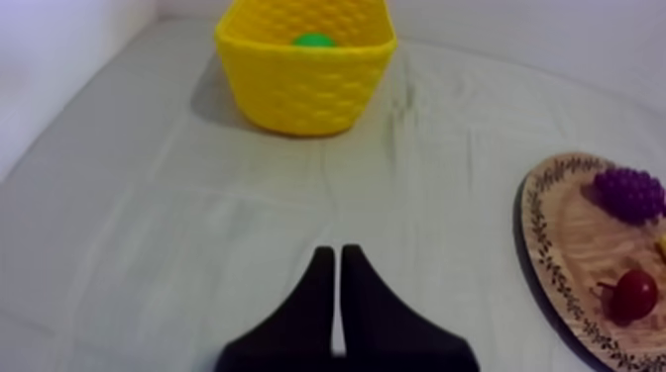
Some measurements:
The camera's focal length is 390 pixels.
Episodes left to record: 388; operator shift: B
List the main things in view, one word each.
Basket, board, grapes, cherry, gripper
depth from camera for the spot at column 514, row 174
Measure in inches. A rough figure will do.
17
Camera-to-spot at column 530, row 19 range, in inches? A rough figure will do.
23
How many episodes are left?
388 episodes
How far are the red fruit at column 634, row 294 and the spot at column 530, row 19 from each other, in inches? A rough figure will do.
21
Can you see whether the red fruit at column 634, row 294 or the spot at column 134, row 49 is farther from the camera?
spot at column 134, row 49
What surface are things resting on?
A whitish, slightly wrinkled surface
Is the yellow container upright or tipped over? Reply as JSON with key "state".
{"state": "upright"}
